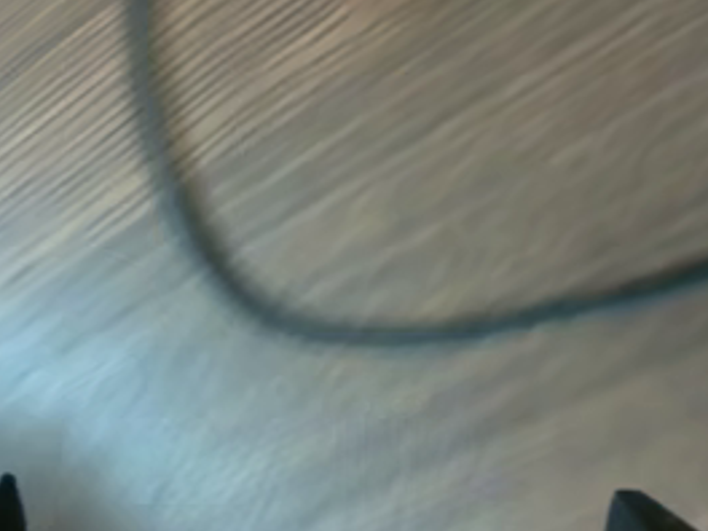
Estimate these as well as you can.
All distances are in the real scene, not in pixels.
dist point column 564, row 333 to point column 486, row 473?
3.4 cm
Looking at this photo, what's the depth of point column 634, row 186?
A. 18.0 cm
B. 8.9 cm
A. 18.0 cm
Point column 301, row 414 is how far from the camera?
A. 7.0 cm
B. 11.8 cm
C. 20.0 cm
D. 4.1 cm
C. 20.0 cm
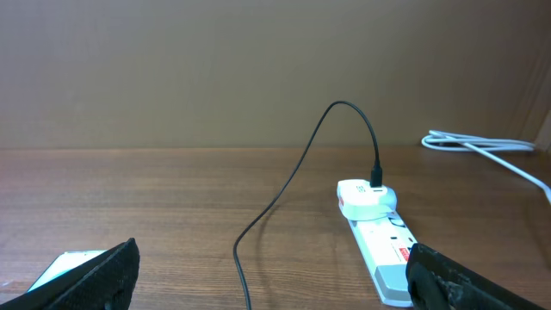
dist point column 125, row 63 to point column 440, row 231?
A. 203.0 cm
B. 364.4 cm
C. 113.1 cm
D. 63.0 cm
D. 63.0 cm
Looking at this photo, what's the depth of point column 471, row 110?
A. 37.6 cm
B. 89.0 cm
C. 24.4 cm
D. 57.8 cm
D. 57.8 cm
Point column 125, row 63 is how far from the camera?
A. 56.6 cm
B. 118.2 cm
A. 56.6 cm
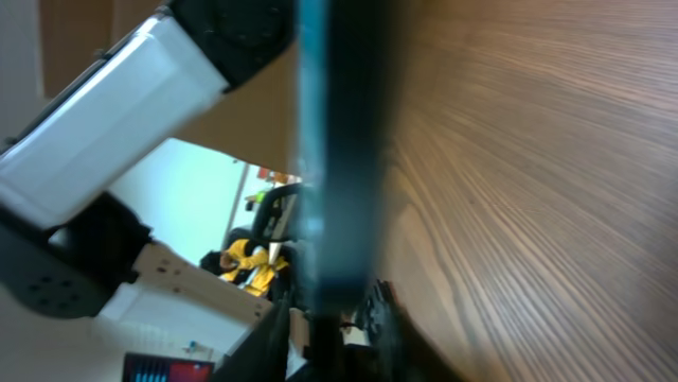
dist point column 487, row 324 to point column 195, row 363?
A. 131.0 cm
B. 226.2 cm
A. 131.0 cm
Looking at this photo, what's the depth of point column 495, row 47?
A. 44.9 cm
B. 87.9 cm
A. 44.9 cm
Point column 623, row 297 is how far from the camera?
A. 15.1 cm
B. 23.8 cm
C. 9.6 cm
B. 23.8 cm
